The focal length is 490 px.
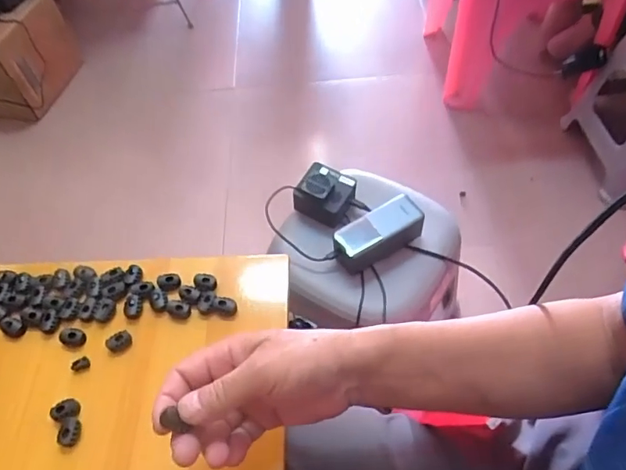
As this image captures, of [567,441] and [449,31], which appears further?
[449,31]

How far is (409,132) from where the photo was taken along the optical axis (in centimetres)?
148.6

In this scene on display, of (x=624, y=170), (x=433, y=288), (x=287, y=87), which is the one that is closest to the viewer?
(x=433, y=288)

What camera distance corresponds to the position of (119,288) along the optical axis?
475 millimetres

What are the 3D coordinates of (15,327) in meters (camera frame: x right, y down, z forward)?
(-0.279, 0.087, 0.461)

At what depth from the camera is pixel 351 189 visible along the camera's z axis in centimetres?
74.4

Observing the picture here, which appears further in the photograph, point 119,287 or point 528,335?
point 119,287

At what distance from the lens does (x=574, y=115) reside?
1212 mm

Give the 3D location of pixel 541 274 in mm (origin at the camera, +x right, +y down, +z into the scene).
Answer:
(505, 87, 1067)

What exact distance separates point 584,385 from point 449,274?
369 millimetres

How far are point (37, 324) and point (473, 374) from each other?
394mm

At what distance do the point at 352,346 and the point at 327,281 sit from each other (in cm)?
37.4

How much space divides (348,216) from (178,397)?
18.98 inches

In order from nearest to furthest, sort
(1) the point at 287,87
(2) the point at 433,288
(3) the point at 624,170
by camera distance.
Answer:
(2) the point at 433,288 → (3) the point at 624,170 → (1) the point at 287,87

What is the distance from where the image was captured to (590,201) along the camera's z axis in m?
1.130

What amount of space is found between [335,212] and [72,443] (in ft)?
1.489

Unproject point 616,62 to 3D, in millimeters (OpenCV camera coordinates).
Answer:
(643, -364, 1033)

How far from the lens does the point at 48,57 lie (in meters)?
1.316

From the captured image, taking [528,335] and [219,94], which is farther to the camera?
[219,94]

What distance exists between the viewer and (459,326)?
366 millimetres

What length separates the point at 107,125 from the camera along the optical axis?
147.8cm

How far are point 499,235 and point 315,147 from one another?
0.683 m

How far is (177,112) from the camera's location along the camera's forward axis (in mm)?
1450
